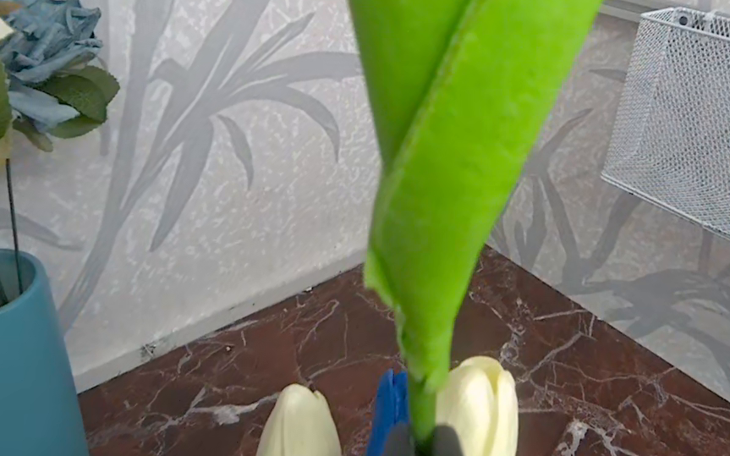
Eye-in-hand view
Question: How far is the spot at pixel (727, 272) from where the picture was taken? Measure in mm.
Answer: 654

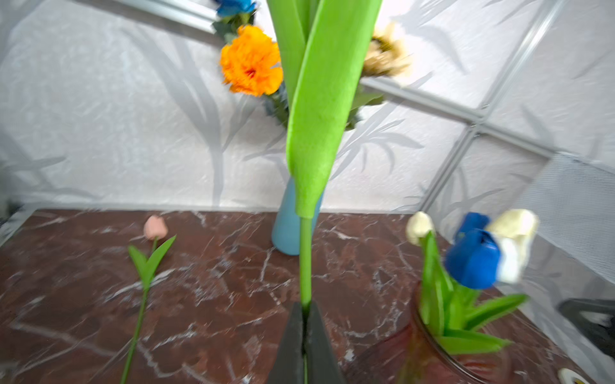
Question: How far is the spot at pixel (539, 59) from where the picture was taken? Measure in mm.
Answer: 625

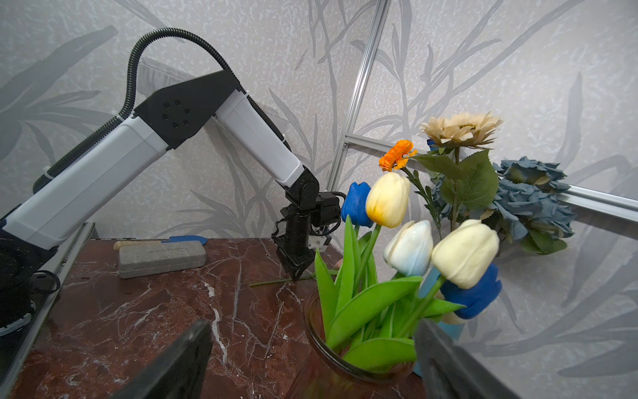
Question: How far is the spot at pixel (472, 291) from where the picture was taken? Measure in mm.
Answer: 161

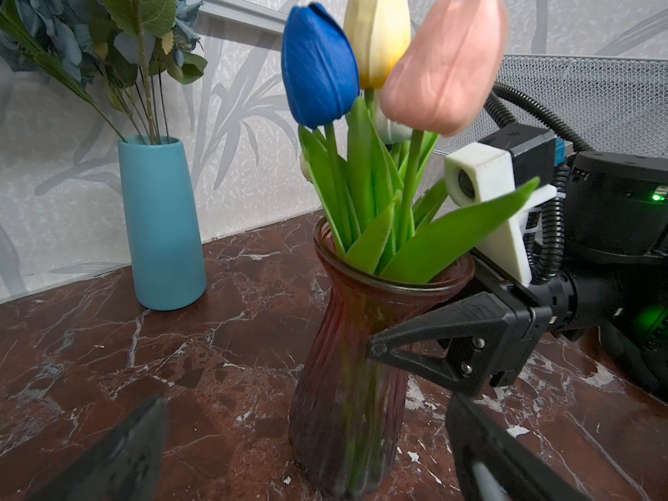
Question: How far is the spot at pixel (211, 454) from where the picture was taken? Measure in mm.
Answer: 255

